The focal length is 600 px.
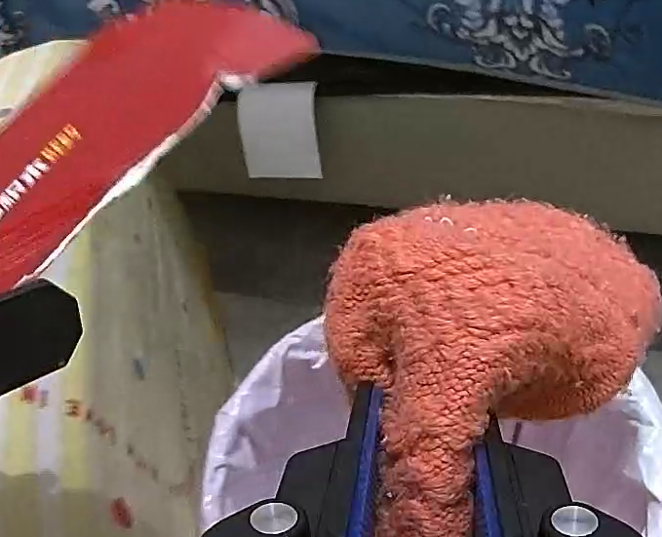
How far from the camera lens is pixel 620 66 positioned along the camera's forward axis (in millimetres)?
399

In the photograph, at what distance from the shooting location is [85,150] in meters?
0.132

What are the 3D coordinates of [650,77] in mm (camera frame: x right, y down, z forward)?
(240, -147, 395)

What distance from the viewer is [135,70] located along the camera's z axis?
0.471ft

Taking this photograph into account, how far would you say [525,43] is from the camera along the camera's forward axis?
1.365ft

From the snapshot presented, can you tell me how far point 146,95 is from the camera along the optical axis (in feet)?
0.446

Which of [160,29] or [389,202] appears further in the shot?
[389,202]

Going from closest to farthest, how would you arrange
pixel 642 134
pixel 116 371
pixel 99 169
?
pixel 99 169, pixel 116 371, pixel 642 134

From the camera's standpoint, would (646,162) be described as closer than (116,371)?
No

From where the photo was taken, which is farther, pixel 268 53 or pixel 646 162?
pixel 646 162

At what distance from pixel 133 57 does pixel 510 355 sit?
120mm

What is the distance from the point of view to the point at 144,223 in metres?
0.496

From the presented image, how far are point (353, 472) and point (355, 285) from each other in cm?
4.6

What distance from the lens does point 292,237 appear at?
83.9 centimetres

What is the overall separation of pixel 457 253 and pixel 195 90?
7.0cm

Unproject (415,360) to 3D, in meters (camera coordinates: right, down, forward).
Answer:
(0.015, 0.016, 0.106)

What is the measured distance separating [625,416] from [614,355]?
0.242 m

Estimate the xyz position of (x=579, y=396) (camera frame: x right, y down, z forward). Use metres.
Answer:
(0.050, 0.027, 0.113)

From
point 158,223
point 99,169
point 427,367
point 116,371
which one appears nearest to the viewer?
point 427,367

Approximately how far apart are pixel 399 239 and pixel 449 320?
0.084 ft

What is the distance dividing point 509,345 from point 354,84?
0.475m

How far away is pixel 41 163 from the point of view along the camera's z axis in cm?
13.5

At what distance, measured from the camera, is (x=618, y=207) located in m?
0.548
